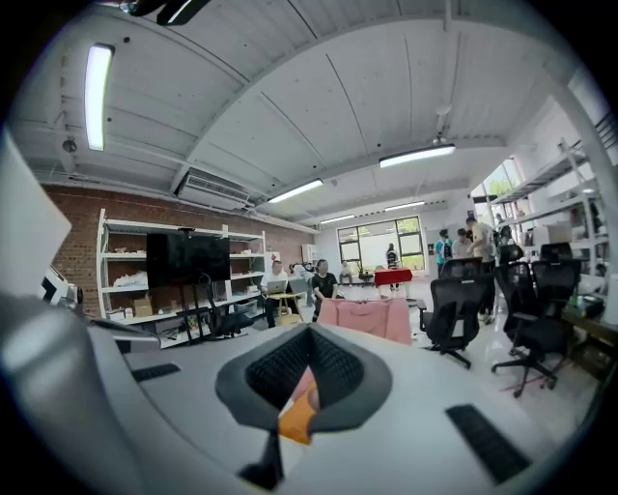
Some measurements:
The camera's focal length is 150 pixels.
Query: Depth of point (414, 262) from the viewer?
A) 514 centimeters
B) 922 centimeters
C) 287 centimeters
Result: A
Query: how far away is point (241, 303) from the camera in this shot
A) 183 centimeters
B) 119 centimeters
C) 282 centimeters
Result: C
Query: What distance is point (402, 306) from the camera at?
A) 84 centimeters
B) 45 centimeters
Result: A
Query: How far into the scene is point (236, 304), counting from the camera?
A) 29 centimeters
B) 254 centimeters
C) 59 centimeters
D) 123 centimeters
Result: B
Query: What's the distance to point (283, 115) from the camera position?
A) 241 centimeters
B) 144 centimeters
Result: B
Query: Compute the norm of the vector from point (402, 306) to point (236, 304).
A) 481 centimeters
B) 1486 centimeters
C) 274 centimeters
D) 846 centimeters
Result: C
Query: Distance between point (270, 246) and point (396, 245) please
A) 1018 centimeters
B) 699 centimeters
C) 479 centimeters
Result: C
